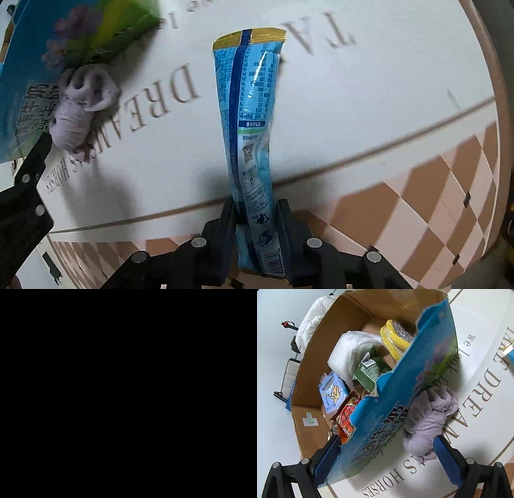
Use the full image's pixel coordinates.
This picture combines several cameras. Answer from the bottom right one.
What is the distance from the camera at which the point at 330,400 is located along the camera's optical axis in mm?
241

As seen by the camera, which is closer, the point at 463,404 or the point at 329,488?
the point at 463,404

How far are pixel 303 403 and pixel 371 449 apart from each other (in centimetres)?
26.9

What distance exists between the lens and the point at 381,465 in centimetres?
19.1

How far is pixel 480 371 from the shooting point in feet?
0.41

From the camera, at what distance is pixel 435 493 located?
0.415ft

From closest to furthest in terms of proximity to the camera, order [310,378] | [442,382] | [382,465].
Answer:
[442,382]
[382,465]
[310,378]

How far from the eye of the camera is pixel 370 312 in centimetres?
23.1

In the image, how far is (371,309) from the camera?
0.671 ft

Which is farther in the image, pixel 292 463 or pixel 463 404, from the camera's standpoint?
pixel 292 463

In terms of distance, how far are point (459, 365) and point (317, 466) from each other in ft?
0.64

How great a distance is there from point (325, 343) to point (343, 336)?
0.07 meters

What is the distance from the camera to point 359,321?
263mm

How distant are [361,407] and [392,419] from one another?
2.31 inches

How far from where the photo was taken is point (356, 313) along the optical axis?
0.808 ft

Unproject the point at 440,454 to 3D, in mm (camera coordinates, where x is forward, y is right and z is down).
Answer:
(85, 48, 52)

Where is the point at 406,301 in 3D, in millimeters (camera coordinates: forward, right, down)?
(111, 25, -111)
